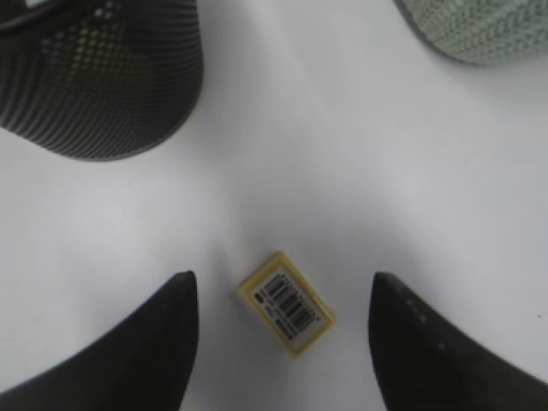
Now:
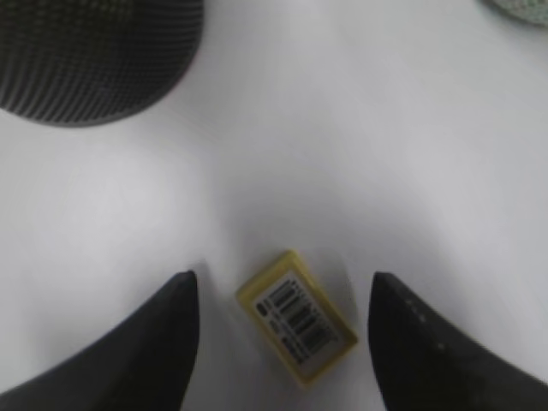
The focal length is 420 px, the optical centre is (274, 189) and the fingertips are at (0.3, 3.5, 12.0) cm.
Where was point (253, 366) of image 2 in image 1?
[252, 343]
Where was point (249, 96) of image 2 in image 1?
[244, 127]
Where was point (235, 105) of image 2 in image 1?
[233, 135]
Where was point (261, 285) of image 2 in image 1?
[258, 279]
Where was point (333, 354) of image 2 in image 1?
[316, 332]
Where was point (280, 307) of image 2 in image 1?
[273, 295]
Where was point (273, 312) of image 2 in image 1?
[268, 299]
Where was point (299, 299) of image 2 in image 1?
[288, 288]
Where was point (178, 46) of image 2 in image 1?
[185, 93]
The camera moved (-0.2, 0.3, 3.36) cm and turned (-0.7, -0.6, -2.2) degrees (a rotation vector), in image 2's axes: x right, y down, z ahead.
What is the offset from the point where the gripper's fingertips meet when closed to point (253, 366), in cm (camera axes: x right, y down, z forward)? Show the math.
Same point in image 1: (252, 343)
Lens distortion: small
Corrected for the turn = (252, 343) rotated by (0.7, 0.6, 2.2) degrees = (251, 336)
Parallax in y = 336 - 366 = -30 px
Pixels from centre = 336 - 189 = 147 px
Depth = (focal length · move down - pixels from centre · move ahead) / parallax = (420 · 0.3 - 147 · 3.36) / (-30) = (126 - 493.92) / (-30) = -367.92 / (-30) = 12.3 cm
Right of the camera = (x - centre x) · depth / focal length = (253 - 274) · 12.3 / 420 = -0.6 cm
Down from the camera = (y - centre y) · depth / focal length = (366 - 189) · 12.3 / 420 = 5.2 cm
From the fingertips = (right, down, depth) - fingertips = (-0.6, 5.2, 12.3) - (0.3, 3.5, 12.0) = (-0.9, 1.7, 0.3) cm
Between the fingers? maybe
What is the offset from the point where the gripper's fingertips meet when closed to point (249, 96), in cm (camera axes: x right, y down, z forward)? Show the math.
Same point in image 1: (244, 127)
Lens distortion: small
Corrected for the turn = (244, 127) rotated by (0.7, 0.6, 2.2) degrees = (251, 121)
Parallax in y = 121 - 96 = 25 px
Pixels from centre = 121 - 189 = -68 px
Depth = (focal length · move down - pixels from centre · move ahead) / parallax = (420 · 0.3 - (-68) · 3.36) / 25 = (126 - (-228.48)) / 25 = 354.48 / 25 = 14.2 cm
Right of the camera = (x - centre x) · depth / focal length = (249 - 274) · 14.2 / 420 = -0.8 cm
Down from the camera = (y - centre y) · depth / focal length = (96 - 189) · 14.2 / 420 = -3.1 cm
From the fingertips = (right, down, depth) - fingertips = (-0.8, -3.1, 14.2) - (0.3, 3.5, 12.0) = (-1.1, -6.6, 2.2) cm
Between the fingers? no
